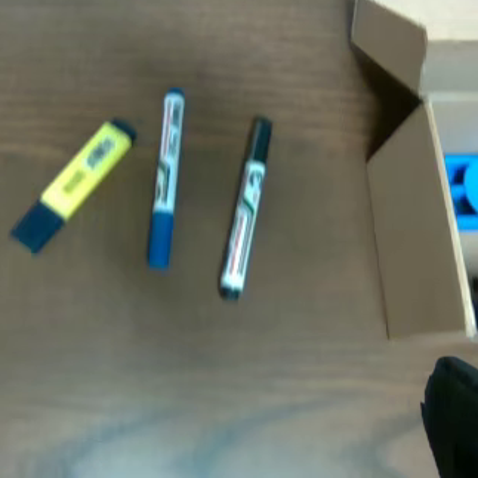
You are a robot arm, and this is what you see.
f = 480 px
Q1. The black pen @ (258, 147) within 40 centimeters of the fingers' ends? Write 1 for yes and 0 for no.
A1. 1

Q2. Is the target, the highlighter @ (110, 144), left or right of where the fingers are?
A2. left

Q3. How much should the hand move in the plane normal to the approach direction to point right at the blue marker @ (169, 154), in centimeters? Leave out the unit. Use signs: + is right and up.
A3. (-2.3, -4.5)

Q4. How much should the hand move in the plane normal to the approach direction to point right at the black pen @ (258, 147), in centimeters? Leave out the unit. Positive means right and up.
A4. (4.3, -4.3)

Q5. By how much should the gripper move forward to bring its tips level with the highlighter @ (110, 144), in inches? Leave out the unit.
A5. 10.6

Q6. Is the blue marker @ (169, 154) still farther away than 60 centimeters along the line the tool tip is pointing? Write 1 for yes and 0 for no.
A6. 0

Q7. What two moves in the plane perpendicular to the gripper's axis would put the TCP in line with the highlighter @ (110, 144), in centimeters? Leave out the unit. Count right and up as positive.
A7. (-6.6, -3.9)

